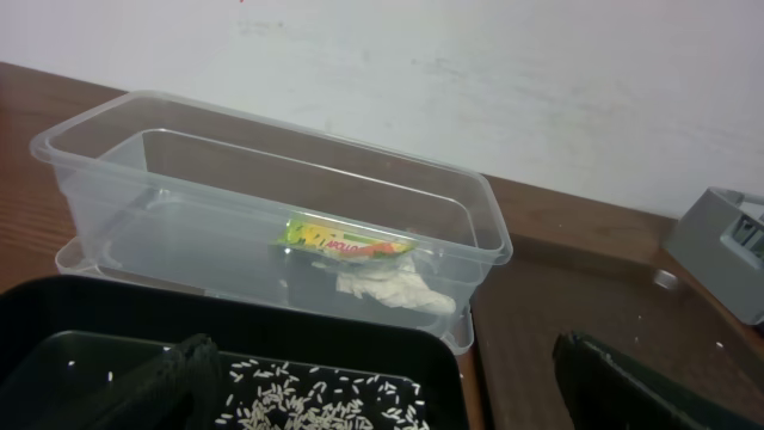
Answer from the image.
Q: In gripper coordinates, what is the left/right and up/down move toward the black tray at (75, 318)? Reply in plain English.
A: It's 193 millimetres to the left and 91 millimetres down in the gripper's frame.
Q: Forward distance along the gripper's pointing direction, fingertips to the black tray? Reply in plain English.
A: Around 116 millimetres to go.
